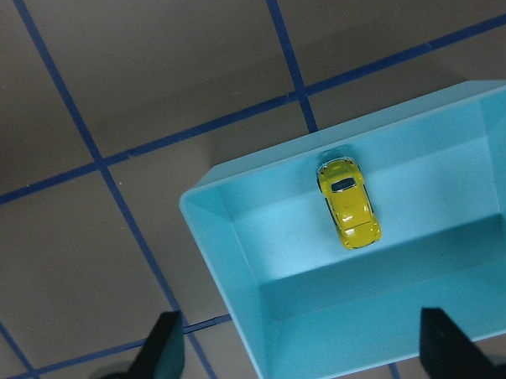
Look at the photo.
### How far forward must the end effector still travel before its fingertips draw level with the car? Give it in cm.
25.1

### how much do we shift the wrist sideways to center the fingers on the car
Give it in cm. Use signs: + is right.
6.0

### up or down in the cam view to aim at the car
up

